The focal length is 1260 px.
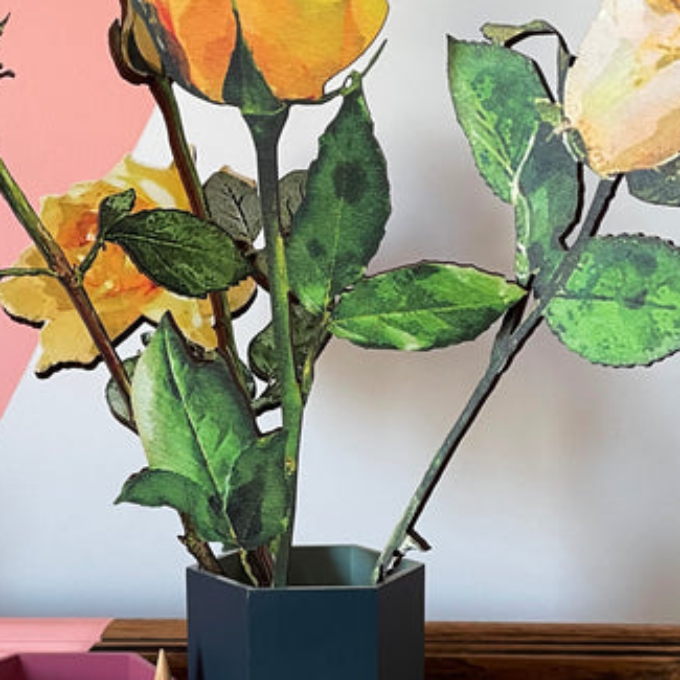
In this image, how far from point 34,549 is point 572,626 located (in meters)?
0.42

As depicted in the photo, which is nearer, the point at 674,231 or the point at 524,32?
the point at 524,32

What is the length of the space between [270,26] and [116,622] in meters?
0.50

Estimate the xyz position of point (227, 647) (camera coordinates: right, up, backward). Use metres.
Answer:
(-0.05, -0.15, -0.60)

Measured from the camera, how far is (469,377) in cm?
99

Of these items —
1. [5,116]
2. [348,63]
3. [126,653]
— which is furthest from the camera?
[5,116]

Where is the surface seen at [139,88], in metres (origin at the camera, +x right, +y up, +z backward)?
(-0.16, 0.20, -0.98)

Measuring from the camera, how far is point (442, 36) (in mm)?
992

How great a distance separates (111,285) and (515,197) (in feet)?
0.77

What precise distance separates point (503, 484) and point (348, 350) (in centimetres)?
16

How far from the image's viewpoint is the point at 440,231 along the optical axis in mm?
988

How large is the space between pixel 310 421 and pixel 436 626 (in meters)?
0.20

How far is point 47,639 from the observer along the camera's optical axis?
0.87m

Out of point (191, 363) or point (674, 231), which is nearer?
point (191, 363)

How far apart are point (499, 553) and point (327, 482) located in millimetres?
146

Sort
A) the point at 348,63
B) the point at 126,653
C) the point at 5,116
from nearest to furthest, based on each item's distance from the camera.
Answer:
1. the point at 348,63
2. the point at 126,653
3. the point at 5,116

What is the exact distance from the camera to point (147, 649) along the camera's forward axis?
84cm

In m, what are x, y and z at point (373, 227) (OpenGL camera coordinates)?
(0.02, 0.05, -0.60)

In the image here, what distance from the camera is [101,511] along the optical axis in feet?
3.24

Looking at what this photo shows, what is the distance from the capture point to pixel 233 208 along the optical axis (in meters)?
0.75

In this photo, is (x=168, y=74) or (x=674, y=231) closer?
(x=168, y=74)

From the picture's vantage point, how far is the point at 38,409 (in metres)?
0.99

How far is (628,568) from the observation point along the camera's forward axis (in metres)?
1.00
